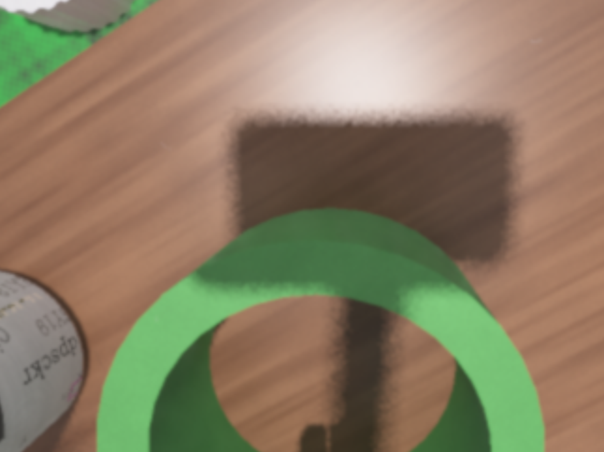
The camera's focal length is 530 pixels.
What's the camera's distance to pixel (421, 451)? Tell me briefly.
Looking through the camera, pixel (421, 451) is about 158 millimeters away.

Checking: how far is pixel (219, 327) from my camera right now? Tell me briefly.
Pixel (219, 327) sits 164 millimeters from the camera.

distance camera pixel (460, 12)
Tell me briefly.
In camera coordinates, pixel (460, 12) has a depth of 141 millimeters.

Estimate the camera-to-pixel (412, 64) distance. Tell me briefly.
Along the camera's viewing axis, pixel (412, 64) is 144 millimeters out.

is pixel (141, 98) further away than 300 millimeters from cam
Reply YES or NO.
NO

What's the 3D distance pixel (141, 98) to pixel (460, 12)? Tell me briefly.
The 3D distance between pixel (141, 98) and pixel (460, 12) comes to 91 millimeters.

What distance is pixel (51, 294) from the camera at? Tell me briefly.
The camera is separated from pixel (51, 294) by 168 millimeters.

